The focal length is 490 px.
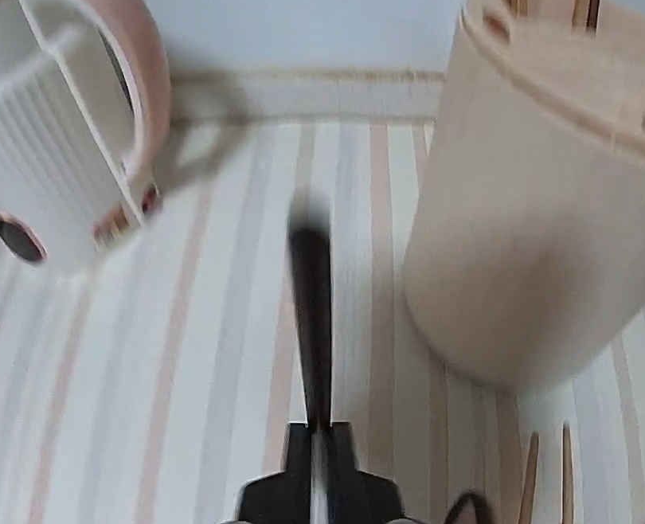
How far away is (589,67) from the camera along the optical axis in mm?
157

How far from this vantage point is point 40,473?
0.873ft

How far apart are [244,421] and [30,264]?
0.235 meters

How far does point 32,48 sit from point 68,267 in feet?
0.588

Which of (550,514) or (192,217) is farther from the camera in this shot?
(192,217)

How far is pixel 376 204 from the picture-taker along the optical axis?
38.2 cm

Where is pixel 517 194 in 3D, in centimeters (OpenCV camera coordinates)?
(7.6, -2.7, 18.0)

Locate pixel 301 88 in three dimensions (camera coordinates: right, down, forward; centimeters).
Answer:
(-1.8, -15.6, 41.9)

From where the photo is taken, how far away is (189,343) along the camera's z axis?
12.59 inches

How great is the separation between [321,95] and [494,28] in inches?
10.63

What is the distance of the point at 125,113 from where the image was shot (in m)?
0.304

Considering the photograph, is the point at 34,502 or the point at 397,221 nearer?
the point at 34,502

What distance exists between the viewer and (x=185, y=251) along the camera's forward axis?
0.362 m

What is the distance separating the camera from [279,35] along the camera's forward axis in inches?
15.11

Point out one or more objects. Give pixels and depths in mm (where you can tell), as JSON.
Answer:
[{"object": "black chopstick", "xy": [312, 318]}, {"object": "beige utensil holder", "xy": [565, 182], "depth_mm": 160}]

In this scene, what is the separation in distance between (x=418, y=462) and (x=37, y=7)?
347mm

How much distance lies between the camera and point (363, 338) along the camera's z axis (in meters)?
0.318

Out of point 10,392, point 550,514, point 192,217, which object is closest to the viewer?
point 550,514
